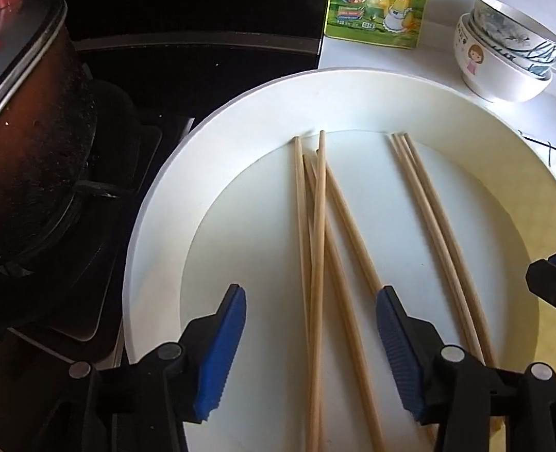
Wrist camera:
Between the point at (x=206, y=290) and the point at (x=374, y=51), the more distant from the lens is the point at (x=374, y=51).
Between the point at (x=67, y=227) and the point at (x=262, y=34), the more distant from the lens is the point at (x=262, y=34).
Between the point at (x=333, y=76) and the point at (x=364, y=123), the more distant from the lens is the point at (x=364, y=123).
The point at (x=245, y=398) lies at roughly 6.3 in from the camera.
